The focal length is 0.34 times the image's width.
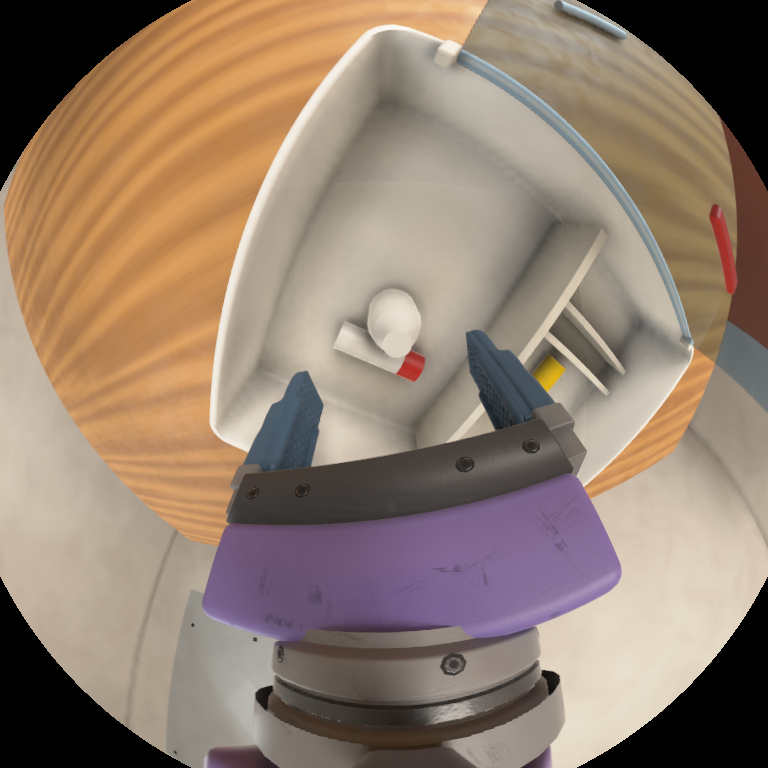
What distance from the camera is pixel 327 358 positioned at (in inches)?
8.48

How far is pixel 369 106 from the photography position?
9.5 centimetres

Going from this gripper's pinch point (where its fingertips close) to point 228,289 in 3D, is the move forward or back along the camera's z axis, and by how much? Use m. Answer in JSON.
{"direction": "back", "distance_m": 0.055}

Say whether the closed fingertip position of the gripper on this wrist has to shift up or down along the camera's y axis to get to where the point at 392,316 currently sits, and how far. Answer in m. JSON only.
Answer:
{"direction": "up", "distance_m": 0.031}

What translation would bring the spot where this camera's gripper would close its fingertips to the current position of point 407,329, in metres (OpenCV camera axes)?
(0.010, -0.023, -0.008)

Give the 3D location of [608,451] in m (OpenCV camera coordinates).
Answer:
(0.229, 0.069, 0.188)

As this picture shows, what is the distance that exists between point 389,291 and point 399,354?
0.192 feet

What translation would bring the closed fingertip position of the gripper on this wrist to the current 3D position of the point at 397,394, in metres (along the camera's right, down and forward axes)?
(0.009, 0.018, 0.083)

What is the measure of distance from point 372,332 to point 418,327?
1.12 inches

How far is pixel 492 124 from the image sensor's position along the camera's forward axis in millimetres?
85

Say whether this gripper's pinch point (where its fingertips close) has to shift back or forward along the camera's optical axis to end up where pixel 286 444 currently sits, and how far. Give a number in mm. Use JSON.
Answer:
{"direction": "back", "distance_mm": 50}

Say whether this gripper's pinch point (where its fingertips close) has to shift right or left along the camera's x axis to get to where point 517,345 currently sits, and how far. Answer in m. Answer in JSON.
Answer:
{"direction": "right", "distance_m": 0.086}

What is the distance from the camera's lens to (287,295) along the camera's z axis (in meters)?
0.184

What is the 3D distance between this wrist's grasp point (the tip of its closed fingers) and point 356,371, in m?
0.075

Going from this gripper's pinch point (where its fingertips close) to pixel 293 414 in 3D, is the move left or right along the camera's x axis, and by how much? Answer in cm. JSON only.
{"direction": "left", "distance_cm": 4.6}

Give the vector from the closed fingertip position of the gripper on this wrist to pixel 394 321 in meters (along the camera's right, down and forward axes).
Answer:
(0.003, -0.028, -0.009)

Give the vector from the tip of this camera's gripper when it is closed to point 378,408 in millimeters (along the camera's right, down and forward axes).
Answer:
(-9, 31, 92)

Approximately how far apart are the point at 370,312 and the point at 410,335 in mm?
34

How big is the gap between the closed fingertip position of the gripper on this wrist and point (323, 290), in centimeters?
8.5

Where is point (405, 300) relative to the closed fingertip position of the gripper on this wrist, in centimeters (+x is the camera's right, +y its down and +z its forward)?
(1.0, -4.5, 0.6)
